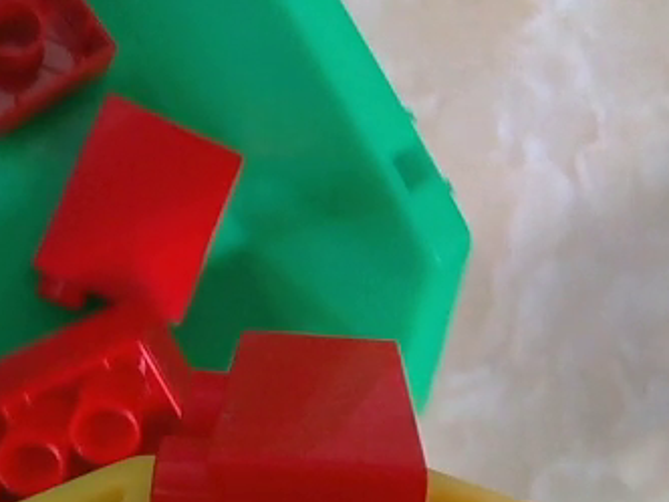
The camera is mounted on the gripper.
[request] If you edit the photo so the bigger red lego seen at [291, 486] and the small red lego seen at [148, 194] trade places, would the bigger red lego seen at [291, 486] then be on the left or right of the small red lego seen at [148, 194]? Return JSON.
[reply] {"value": "left"}
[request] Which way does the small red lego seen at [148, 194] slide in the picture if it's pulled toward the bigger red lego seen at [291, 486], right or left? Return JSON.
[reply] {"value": "right"}
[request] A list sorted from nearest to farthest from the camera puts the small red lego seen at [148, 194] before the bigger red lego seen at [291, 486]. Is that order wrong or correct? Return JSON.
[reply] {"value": "wrong"}
